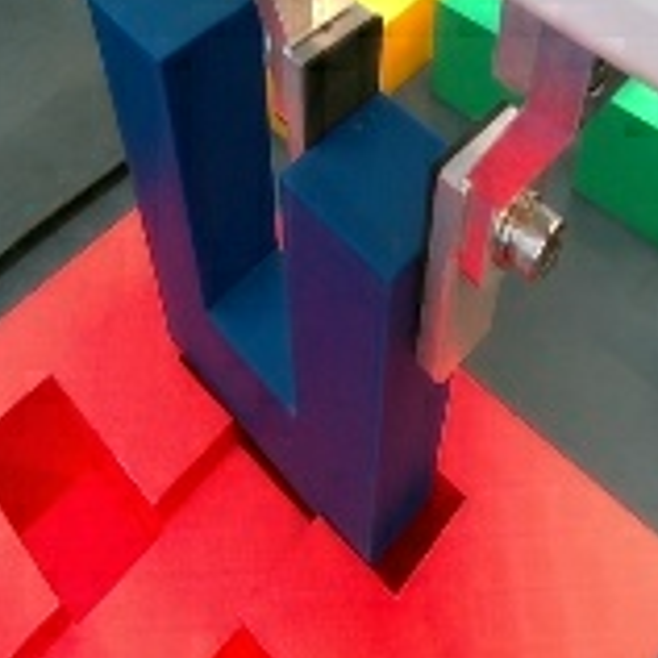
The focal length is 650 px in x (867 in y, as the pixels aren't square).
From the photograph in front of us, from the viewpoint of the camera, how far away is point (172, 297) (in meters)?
0.225

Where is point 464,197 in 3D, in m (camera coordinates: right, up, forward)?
(0.023, 0.017, 0.114)

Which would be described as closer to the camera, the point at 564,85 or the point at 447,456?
the point at 564,85

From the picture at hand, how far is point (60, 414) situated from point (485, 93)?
0.856 feet

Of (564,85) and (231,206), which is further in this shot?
(231,206)

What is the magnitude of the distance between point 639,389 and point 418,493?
14.2 cm

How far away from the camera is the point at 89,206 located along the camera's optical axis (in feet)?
1.212

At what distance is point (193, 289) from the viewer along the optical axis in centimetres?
20.6

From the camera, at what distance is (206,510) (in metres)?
0.215

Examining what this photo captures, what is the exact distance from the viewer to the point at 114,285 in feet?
0.843

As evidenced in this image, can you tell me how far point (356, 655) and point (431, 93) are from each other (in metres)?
0.295

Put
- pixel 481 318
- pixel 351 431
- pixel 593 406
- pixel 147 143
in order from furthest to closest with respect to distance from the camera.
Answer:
pixel 593 406 > pixel 147 143 > pixel 351 431 > pixel 481 318

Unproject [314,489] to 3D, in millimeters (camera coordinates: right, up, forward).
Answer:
(-4, -37, 196)

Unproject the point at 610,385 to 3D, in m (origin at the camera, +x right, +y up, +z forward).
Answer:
(0.125, -0.019, 0.286)

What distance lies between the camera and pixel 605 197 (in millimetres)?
342

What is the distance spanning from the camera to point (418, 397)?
0.530ft

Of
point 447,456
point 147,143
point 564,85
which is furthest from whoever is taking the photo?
point 447,456

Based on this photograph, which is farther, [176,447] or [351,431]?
[176,447]

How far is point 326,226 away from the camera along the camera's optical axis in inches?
5.19

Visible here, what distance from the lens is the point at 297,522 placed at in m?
0.210

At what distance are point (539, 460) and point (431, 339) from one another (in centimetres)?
8.8

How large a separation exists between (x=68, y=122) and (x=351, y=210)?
0.281 metres

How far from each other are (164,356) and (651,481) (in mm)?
197
